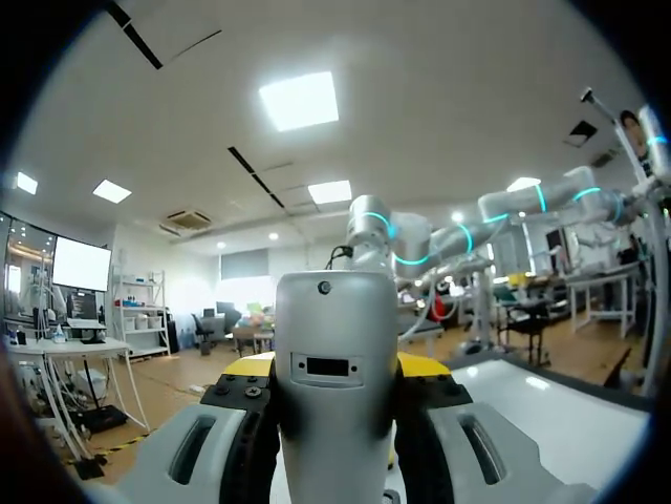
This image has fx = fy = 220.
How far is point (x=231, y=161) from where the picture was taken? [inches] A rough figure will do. 86
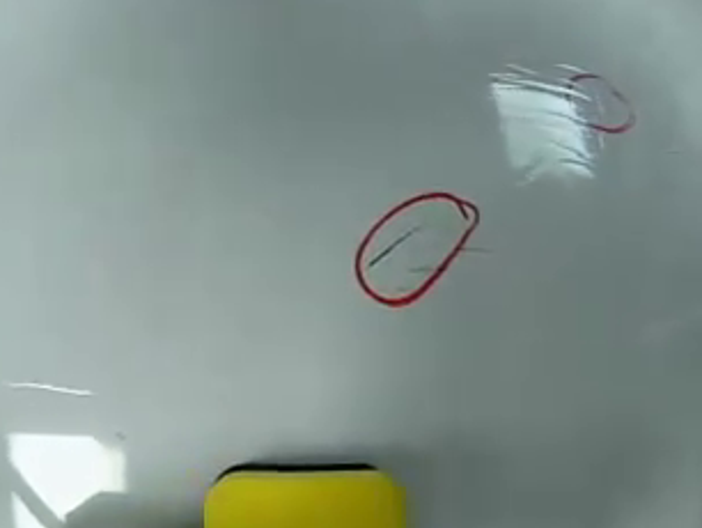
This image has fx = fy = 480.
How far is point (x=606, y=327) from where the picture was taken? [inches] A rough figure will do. 6
